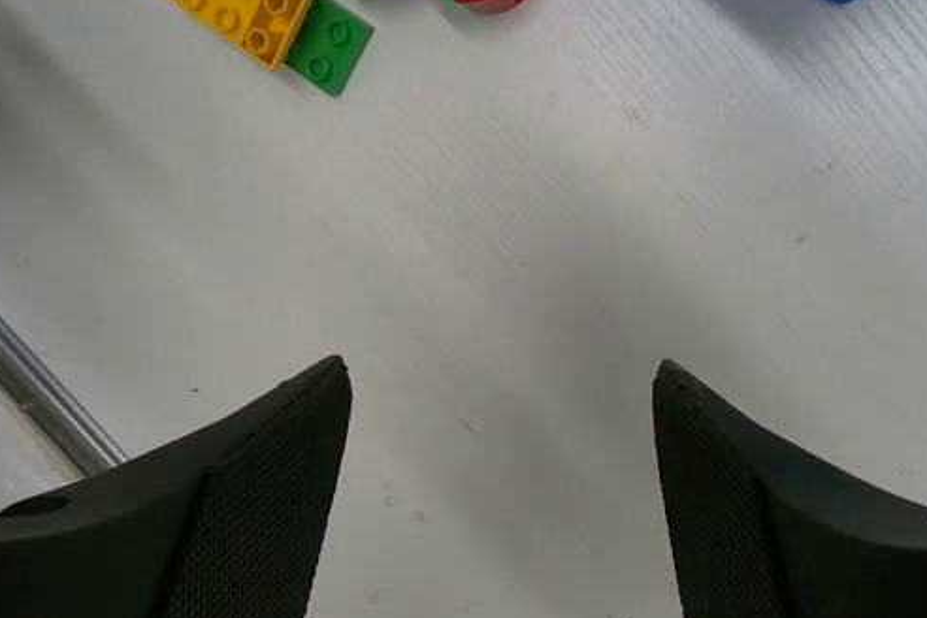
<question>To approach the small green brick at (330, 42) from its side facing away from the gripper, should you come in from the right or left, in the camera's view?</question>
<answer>left</answer>
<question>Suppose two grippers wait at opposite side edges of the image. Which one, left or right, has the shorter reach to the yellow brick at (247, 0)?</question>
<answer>left</answer>
